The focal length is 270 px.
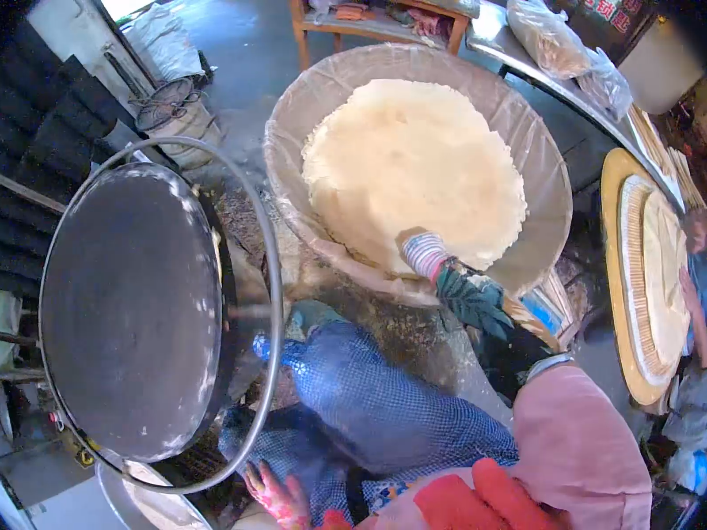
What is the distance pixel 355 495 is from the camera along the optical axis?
32.2 centimetres

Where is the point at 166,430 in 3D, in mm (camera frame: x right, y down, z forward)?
(-324, 280, 320)

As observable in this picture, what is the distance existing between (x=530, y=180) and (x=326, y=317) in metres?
0.728

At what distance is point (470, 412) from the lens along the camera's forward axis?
35.2cm

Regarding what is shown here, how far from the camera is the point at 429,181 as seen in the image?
0.673 meters

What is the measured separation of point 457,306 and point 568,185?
0.499 meters

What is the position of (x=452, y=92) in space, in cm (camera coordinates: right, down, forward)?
(31.6, -55.7, 70.1)

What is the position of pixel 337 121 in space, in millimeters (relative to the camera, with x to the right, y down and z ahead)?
(-42, -405, 689)

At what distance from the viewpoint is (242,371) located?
54.8cm

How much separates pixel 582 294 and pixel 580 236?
0.278m

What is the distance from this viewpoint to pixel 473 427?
12.84 inches

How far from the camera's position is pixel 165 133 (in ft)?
2.514

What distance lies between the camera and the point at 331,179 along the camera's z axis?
25.69 inches

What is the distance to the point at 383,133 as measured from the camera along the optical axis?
27.54 inches

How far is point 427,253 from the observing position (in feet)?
1.672
